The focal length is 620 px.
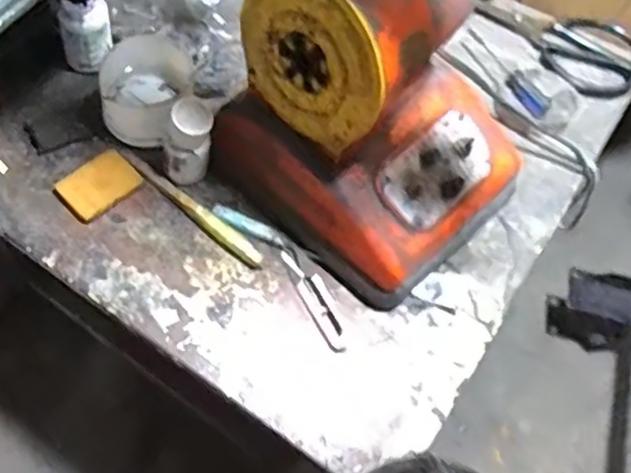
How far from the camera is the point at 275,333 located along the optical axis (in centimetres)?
53.7

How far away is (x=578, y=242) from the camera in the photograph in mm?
1117

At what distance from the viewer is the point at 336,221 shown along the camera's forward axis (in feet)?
1.748

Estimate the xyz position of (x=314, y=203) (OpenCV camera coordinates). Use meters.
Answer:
(-0.004, -0.027, 0.538)

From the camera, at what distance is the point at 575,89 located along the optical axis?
2.344 feet

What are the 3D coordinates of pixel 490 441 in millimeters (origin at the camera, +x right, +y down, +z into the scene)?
(240, 297, 952)

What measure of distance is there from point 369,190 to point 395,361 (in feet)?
0.477

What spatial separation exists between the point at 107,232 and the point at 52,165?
9.3 cm

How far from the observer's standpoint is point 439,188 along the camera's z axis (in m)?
0.553

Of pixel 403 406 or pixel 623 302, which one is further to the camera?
pixel 623 302

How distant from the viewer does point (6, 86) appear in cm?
59.5

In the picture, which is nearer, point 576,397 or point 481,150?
point 481,150

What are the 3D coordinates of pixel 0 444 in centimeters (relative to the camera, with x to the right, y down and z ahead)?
(-44.0, 29.4, 78.4)

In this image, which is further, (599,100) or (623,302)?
(623,302)

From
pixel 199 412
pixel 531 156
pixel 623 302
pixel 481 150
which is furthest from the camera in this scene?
pixel 623 302

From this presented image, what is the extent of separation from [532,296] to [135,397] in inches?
24.71

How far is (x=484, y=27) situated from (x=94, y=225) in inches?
18.51

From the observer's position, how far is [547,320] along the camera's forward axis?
3.433ft

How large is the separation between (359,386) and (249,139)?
0.772 ft

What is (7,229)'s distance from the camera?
20.60 inches

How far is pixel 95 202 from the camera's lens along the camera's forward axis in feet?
1.809

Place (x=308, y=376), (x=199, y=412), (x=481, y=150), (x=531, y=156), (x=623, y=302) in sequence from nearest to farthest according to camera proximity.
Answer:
(x=308, y=376), (x=481, y=150), (x=531, y=156), (x=199, y=412), (x=623, y=302)

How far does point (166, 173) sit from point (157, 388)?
378mm
